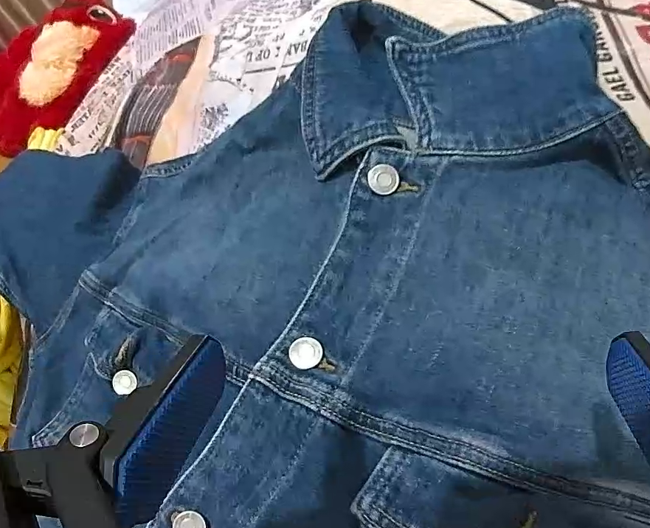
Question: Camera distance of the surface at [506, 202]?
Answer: It's roughly 21.0 cm from the lens.

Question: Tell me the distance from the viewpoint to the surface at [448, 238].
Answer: It's 21.6 cm away.

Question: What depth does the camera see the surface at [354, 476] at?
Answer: Maybe 17.6 cm.

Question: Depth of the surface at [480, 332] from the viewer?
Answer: Its depth is about 19.3 cm.

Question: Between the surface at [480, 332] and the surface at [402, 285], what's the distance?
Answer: Roughly 4.5 cm.

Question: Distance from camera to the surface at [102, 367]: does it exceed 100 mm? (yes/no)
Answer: yes

